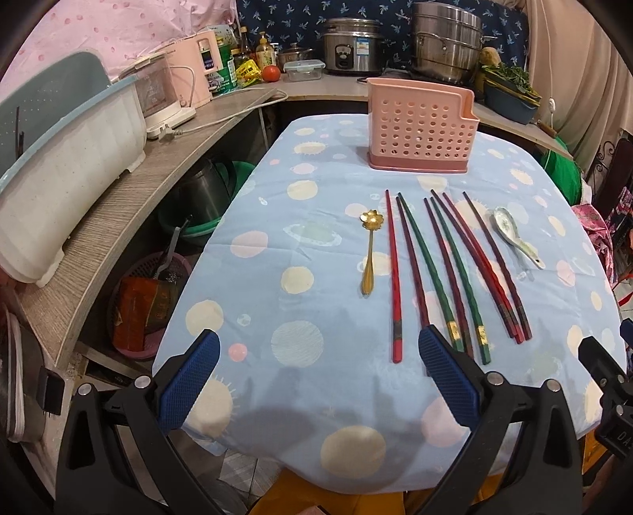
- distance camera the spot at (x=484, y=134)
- 0.483 m
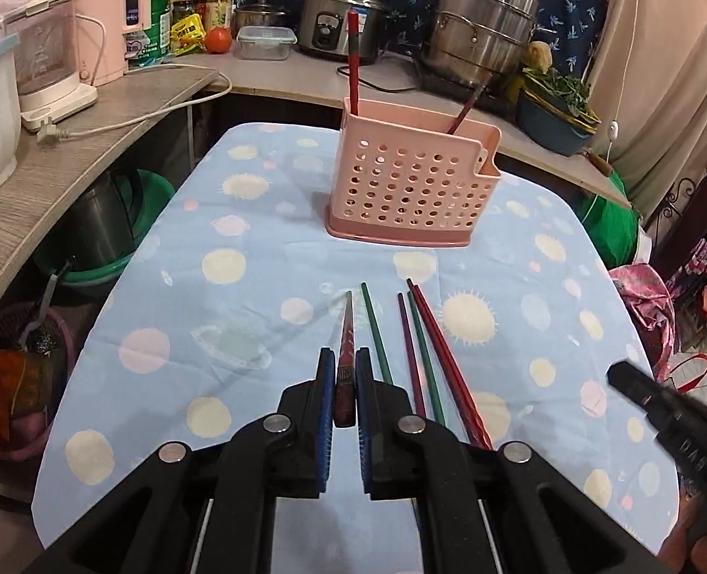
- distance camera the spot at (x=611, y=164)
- 1.056 m
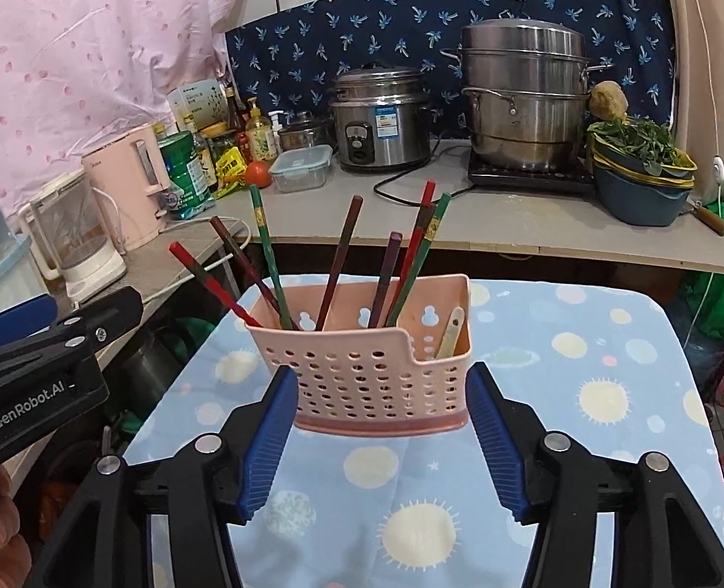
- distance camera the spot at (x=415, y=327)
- 0.338 m
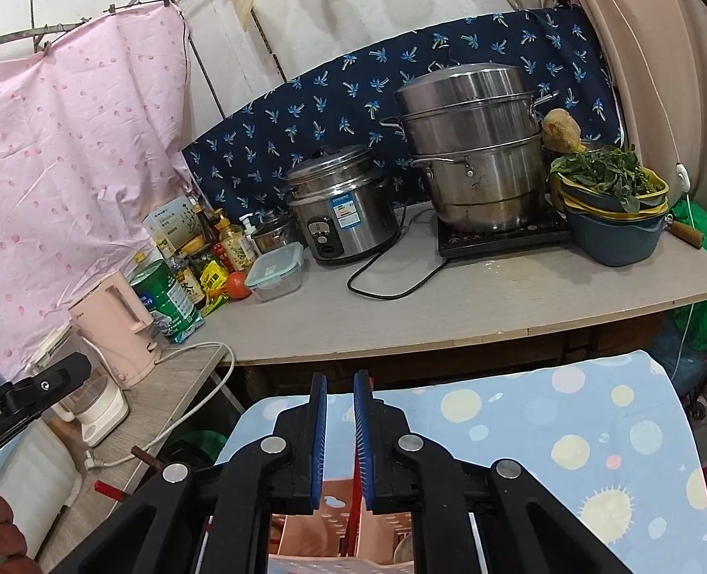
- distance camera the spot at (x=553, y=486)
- 0.229 m
